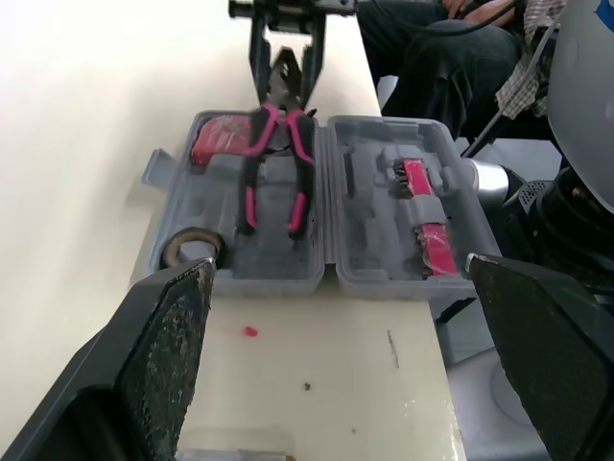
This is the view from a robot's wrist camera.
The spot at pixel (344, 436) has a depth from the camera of 20.1 cm.
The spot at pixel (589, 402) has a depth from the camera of 6.1 cm.
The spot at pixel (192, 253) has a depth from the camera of 25.7 cm.
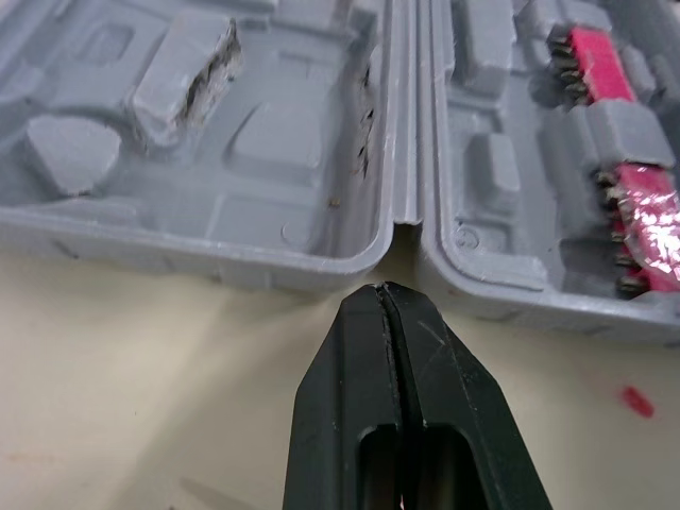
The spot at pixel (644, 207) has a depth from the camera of 12.3 cm.
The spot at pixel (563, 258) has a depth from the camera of 12.3 cm.
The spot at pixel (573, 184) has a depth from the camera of 13.3 cm.
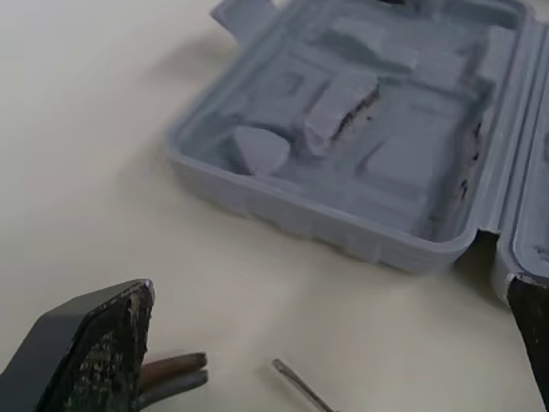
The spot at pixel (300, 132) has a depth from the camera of 23.0 cm.
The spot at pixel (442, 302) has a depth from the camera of 17.8 cm.
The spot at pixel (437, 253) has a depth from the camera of 17.7 cm.
